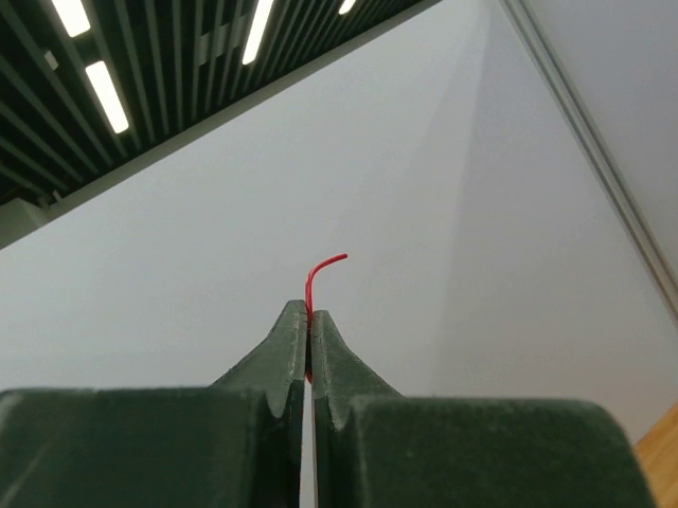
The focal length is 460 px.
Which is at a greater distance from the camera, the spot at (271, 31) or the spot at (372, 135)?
the spot at (271, 31)
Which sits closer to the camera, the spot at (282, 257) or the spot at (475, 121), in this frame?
the spot at (282, 257)
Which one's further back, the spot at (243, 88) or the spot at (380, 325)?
the spot at (243, 88)
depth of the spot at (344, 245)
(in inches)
30.0 inches
